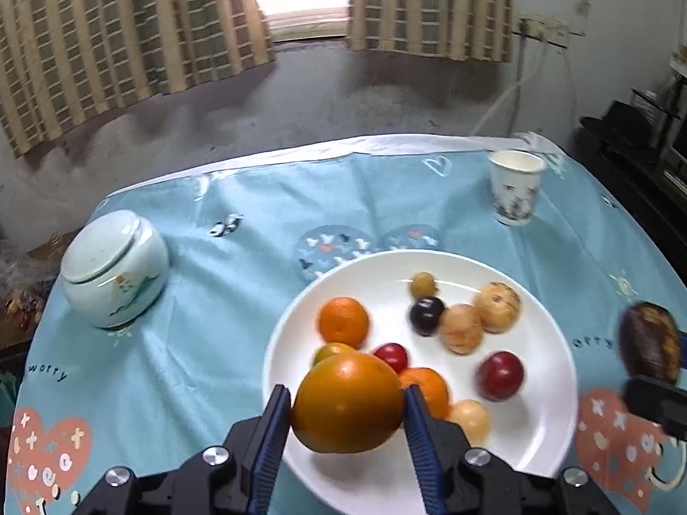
Would moving the large orange @ 349,398 a bit to the left, as the camera sees it, bring it sideways closer to the red fruit @ 499,378? Answer: No.
Rejecting the object shown lower in the frame, which of the red fruit @ 499,378 or the paper cup would be chosen? Answer: The paper cup.
Which half of a mirrored copy of this photo contains the paper cup, right or left? Answer: Left.
Knock the paper cup into the large orange @ 349,398: which way does the large orange @ 349,398 go on camera, left or right? Answer: Left.
